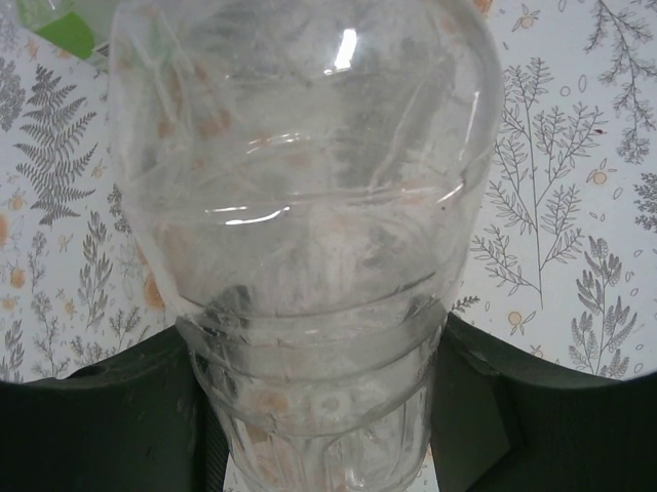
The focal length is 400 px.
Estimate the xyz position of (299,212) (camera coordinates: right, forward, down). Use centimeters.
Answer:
(-2.0, 31.3, -2.7)

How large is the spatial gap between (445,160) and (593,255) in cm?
11.6

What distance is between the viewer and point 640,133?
256 millimetres

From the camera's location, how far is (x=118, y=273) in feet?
1.18

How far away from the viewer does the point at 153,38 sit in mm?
335

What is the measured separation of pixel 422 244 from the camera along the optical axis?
0.947 feet

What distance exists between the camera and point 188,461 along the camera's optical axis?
9.0 centimetres

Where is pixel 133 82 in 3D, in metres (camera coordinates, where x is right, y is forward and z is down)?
(-0.165, 0.346, -0.143)

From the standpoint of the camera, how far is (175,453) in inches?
3.29

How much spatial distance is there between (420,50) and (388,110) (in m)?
0.05

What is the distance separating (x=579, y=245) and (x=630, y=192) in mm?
46

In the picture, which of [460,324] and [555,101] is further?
[555,101]

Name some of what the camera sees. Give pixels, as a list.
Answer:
- plain clear bottle (308,186)

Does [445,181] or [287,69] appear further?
[287,69]

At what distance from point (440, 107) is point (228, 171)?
0.17 metres

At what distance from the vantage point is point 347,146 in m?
0.30

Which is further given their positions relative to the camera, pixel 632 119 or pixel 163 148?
pixel 163 148

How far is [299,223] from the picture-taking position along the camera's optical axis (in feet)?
1.03
